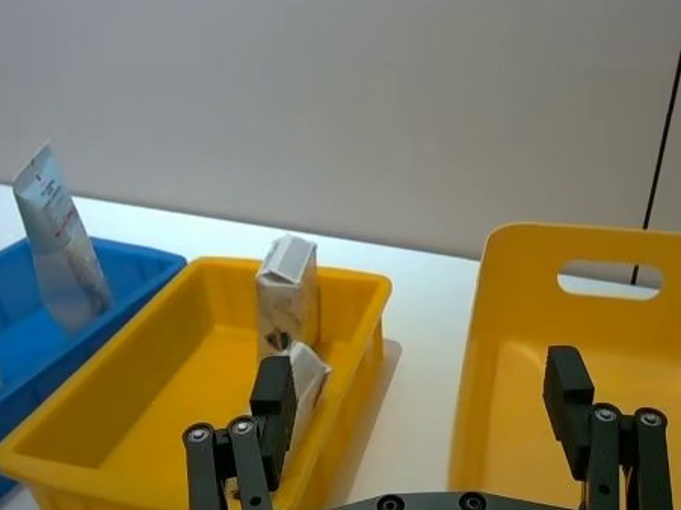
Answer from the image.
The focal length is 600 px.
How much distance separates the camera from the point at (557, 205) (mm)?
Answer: 593 millimeters.
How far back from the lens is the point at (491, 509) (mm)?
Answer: 111 millimeters.
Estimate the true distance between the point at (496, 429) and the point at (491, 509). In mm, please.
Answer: 340 millimeters.
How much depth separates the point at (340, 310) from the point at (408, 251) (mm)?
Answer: 161 millimeters.
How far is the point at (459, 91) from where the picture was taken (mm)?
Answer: 578 millimeters.
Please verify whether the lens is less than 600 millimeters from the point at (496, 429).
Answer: Yes.
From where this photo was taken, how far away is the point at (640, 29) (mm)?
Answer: 492 millimeters.
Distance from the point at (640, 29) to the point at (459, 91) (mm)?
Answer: 168 millimeters.
